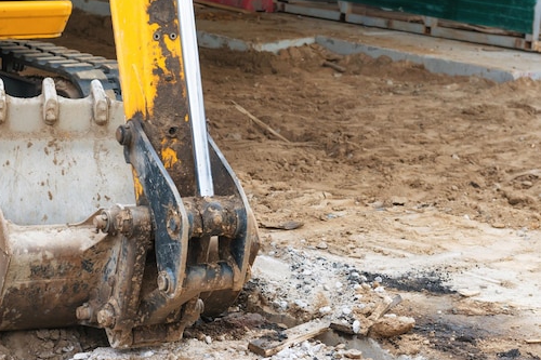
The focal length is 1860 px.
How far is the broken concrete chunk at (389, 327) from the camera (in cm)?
747.1
